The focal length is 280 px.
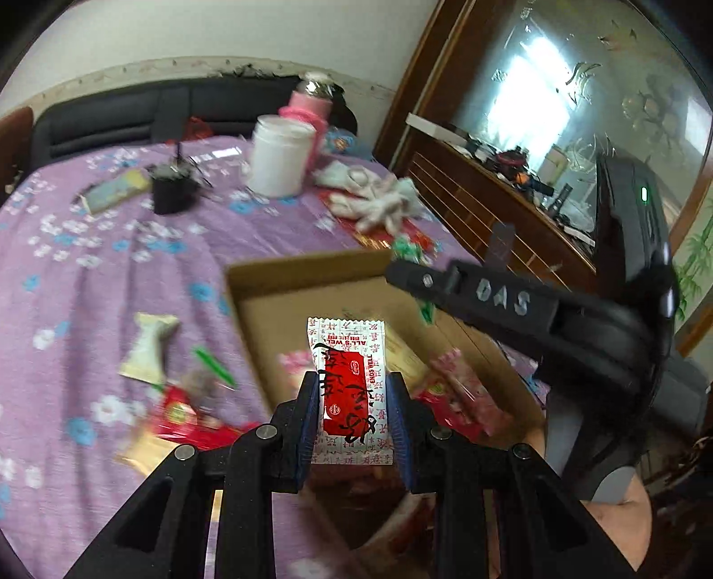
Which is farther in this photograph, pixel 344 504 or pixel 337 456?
pixel 344 504

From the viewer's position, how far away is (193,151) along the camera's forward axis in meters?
0.408

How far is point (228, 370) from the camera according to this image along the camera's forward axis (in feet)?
0.586

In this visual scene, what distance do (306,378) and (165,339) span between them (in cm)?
14.0

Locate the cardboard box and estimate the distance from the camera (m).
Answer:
[306,272], 0.248 m

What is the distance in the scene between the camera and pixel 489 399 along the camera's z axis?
0.687 ft

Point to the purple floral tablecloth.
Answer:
(87,276)

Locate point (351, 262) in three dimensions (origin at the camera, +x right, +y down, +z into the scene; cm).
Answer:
(-0.5, -2.7, 27.4)

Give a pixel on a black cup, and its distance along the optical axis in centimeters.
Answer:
[172,191], 25.9 centimeters

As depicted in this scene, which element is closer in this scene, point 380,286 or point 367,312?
point 367,312

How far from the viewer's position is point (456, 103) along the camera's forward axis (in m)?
1.144

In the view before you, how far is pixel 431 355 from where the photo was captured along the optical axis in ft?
0.842

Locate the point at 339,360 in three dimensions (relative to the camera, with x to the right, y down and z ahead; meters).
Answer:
(-0.008, 0.032, 0.122)

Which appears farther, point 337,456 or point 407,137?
point 407,137

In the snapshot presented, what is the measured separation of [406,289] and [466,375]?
0.412ft

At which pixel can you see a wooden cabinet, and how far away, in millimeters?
(481, 196), 909 millimeters

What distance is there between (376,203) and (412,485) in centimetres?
35.4

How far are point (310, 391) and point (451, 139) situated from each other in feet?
4.318

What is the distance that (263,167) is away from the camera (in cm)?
33.7

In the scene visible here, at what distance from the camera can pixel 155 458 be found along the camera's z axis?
4.25 inches

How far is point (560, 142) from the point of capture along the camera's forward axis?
2.484 feet
